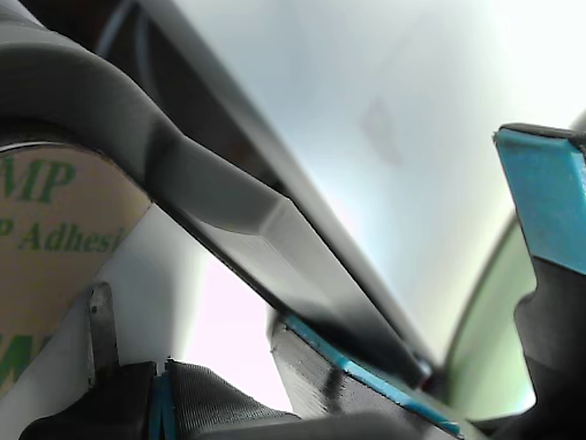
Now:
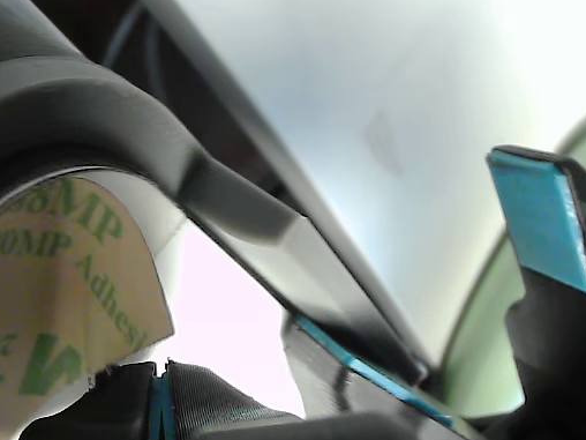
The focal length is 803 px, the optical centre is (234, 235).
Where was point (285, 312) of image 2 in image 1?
[271, 310]
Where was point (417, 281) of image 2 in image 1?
[419, 279]
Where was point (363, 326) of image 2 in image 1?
[359, 323]
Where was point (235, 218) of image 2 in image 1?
[209, 204]
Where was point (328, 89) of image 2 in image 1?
[323, 77]
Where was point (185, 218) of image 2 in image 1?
[151, 204]
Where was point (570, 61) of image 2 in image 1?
[574, 51]
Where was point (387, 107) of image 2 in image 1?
[385, 97]
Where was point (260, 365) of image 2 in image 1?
[245, 370]
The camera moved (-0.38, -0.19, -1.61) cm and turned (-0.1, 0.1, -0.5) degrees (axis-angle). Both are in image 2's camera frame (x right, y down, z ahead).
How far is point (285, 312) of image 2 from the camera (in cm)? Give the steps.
Match in image 1: (271, 310)
Lens distortion: small
Corrected for the turn = (271, 310) rotated by (0.1, -0.1, 0.5) degrees = (269, 309)
Disparity in x = 269 - 285 = -16 px
Pixels from centre = 269 - 234 = 35 px
Depth = (focal length · move right - pixels from centre · move ahead) / disparity = (803 · (-0.38) - 35 · (-1.61)) / (-16) = (-305.14 - (-56.35)) / (-16) = -248.79 / (-16) = 15.5 cm
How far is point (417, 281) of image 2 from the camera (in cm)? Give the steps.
Match in image 1: (419, 279)
Lens distortion: small
Corrected for the turn = (419, 279) rotated by (0.1, -0.1, 0.5) degrees = (417, 279)
Disparity in y = 279 - 281 = -2 px, too small to triangulate
Estimated depth ≈ 44.8 cm
